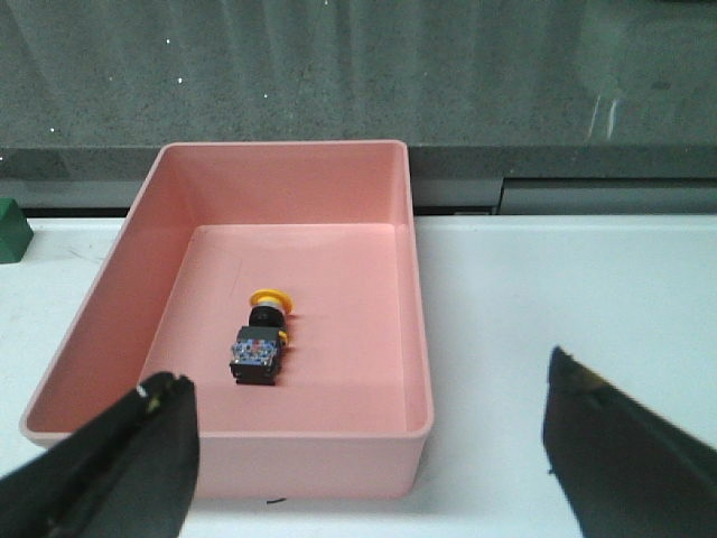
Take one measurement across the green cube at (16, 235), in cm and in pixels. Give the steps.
True size ~ 5.9 cm
Edges: (16, 204), (16, 261)
Size in the image = 261 - 204 = 57 px
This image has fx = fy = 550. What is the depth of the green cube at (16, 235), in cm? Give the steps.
Distance from the camera = focal length * true size / size in the image = 550 * 5.9 / 57 = 56.9 cm
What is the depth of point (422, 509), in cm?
37.7
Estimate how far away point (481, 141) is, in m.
0.55
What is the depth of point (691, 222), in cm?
58.7
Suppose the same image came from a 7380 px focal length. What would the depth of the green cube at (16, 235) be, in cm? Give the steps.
Distance from the camera = focal length * true size / size in the image = 7380 * 5.9 / 57 = 763.9 cm
